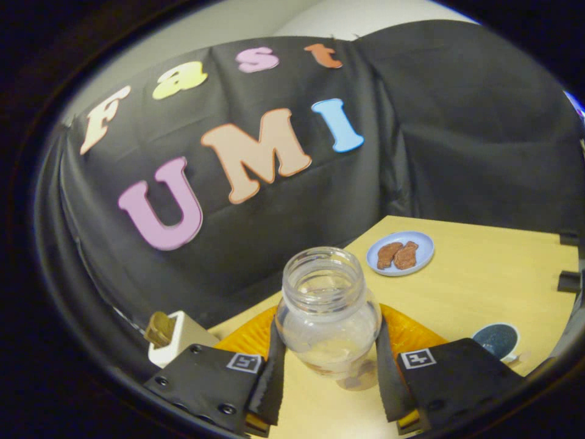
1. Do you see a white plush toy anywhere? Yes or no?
no
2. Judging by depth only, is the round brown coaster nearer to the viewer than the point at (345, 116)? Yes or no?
no round brown coaster visible
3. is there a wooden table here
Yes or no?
yes
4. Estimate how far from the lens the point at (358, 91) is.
30.5 inches
